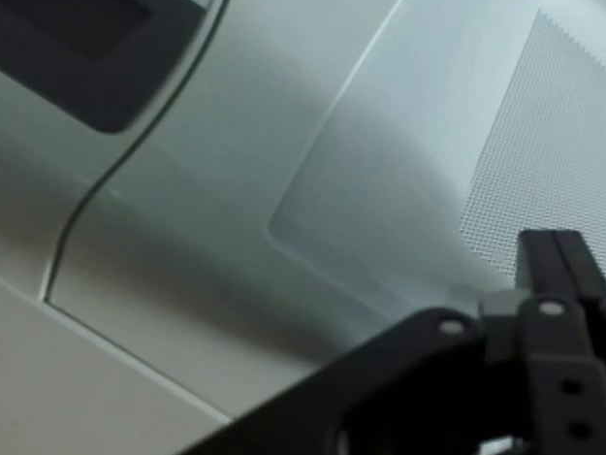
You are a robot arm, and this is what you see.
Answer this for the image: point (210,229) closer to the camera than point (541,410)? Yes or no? No.
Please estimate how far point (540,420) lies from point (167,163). 102 mm or so.
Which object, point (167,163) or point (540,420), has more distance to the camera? It would be point (167,163).
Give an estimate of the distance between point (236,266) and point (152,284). It's about 18 mm.
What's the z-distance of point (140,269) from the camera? That's 162 mm.
